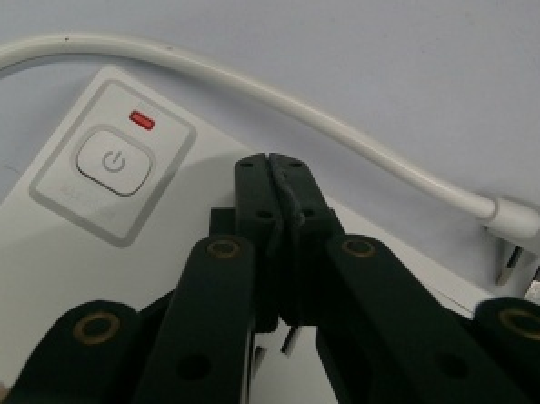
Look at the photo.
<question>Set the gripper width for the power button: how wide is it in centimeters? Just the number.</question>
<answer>1.8</answer>
